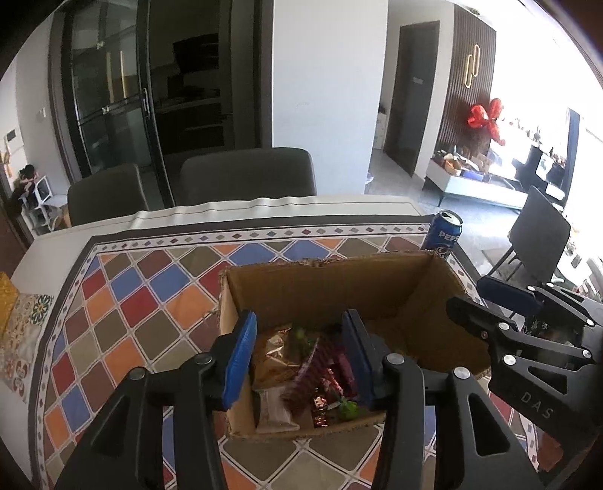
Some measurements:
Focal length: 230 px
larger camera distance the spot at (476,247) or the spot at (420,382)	the spot at (476,247)
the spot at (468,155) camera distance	1862 millimeters
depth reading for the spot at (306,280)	227 millimeters
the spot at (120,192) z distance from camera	579 millimeters
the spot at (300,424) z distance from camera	218 millimeters
